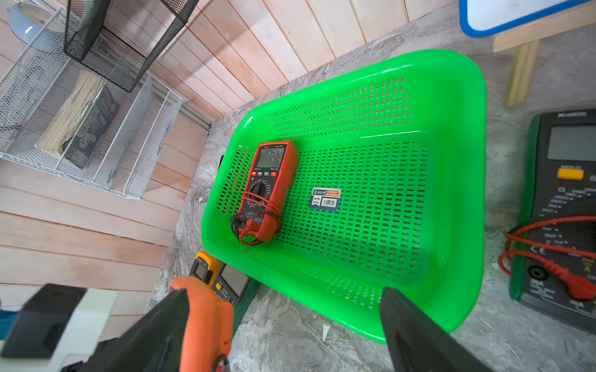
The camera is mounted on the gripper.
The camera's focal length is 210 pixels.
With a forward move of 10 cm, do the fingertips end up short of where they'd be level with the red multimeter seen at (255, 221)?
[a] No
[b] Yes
b
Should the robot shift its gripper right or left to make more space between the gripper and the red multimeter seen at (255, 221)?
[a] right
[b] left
a
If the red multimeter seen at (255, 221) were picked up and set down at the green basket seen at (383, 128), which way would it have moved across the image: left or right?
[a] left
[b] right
b
